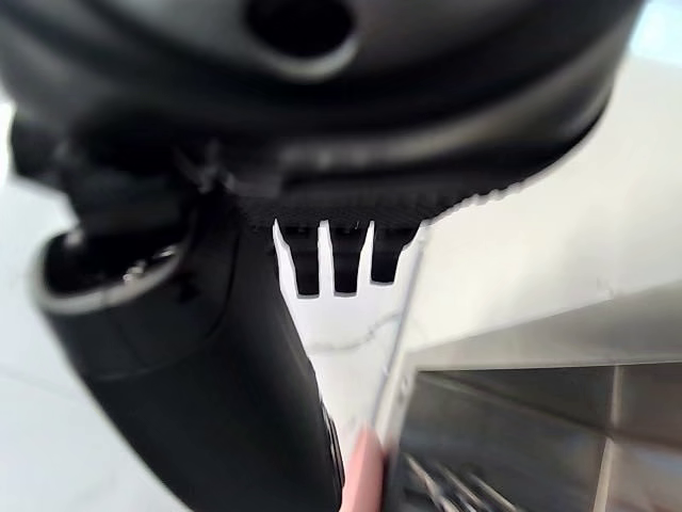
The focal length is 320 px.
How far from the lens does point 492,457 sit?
0.185 metres

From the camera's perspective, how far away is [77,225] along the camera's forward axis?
0.067 meters

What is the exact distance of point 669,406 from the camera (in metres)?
0.123

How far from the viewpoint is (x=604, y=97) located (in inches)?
2.16

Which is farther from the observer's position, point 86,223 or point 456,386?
point 456,386

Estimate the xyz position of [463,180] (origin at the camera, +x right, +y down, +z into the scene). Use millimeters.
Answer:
(24, -17, 63)

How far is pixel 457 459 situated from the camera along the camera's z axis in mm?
206

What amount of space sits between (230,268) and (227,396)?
3.0 centimetres

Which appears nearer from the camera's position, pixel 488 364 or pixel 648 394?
pixel 648 394

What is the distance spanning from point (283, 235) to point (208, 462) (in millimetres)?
77

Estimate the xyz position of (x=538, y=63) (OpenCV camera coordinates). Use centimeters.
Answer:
(2.8, -2.9, 4.5)

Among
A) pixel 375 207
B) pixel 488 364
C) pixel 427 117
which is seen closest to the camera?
pixel 427 117

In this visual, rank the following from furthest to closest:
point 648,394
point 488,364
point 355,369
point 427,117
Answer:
point 355,369 → point 488,364 → point 648,394 → point 427,117

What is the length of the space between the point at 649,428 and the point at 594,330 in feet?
0.141

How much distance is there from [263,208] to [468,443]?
20.7 centimetres

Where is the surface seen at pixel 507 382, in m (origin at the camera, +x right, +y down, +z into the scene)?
(0.099, 0.067, 0.188)

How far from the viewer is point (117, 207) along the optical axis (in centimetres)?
6.2

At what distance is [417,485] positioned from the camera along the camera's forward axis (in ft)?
0.739

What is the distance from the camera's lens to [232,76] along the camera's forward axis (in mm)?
44

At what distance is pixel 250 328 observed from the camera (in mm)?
74

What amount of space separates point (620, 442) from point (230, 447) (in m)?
0.165

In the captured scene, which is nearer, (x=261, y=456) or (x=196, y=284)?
(x=196, y=284)

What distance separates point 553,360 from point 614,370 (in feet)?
0.089
